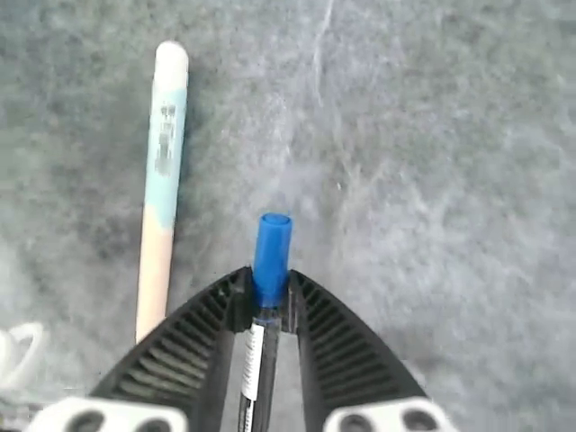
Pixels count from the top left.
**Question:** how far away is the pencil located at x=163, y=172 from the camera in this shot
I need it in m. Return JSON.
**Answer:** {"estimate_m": 0.157}

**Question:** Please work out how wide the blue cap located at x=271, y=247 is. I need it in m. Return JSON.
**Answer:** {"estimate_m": 0.010}

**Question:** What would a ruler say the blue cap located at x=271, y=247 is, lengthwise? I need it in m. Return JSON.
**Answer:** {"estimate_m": 0.029}

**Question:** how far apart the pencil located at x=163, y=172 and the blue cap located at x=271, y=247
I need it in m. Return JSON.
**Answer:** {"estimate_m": 0.061}

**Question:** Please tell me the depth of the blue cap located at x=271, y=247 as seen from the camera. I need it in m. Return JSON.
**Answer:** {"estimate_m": 0.124}

